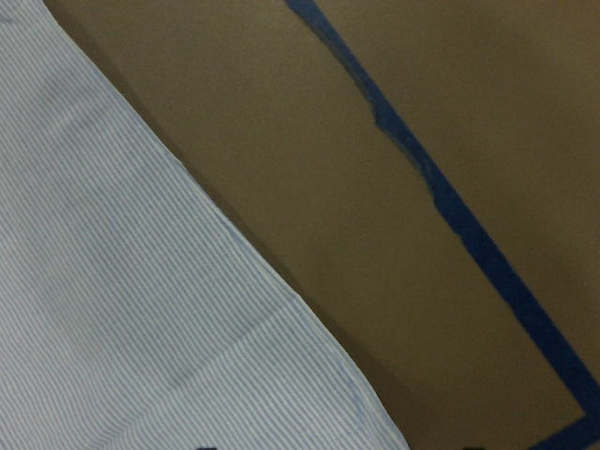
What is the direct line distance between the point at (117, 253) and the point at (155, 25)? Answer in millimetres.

I get 105 mm.

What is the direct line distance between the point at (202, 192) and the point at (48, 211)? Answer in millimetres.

I get 77 mm.

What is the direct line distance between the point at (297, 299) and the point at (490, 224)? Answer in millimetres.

I get 81 mm.

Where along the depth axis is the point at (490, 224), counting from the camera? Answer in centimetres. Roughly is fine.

The point at (490, 224) sits about 17 cm away.

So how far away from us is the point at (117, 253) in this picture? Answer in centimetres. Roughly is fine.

About 19 cm from the camera.

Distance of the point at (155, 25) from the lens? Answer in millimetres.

198 mm, roughly.

